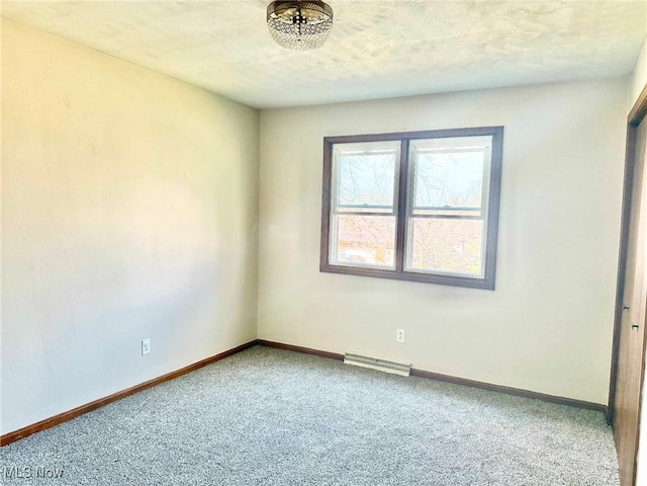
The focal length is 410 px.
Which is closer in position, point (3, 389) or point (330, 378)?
point (3, 389)

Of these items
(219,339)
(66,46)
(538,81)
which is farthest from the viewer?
(219,339)

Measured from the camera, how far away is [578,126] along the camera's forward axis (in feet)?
10.2

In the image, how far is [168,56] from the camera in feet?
9.41

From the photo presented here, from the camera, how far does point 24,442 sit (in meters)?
2.49

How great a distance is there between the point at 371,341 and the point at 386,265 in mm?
748

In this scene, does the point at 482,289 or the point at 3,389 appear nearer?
the point at 3,389

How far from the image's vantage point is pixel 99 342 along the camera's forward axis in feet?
9.77

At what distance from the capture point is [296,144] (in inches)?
168

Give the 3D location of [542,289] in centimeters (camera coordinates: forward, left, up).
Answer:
(327, -173, -36)

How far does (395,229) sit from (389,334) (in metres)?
0.99

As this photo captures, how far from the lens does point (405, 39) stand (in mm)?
2479

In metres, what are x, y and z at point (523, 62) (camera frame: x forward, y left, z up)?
(2.78, -1.34, 1.21)

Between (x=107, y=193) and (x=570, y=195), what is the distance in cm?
343

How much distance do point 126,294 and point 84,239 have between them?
537 mm

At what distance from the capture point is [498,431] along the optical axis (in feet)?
9.16

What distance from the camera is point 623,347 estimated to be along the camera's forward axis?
272 centimetres

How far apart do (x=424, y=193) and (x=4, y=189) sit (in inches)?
121

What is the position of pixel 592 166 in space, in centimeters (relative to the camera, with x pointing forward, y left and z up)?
(307, -200, 57)

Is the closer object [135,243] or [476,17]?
[476,17]

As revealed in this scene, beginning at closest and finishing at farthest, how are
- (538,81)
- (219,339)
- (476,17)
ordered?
(476,17), (538,81), (219,339)

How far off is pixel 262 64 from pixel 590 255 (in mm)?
2811

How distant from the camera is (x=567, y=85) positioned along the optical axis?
3127mm
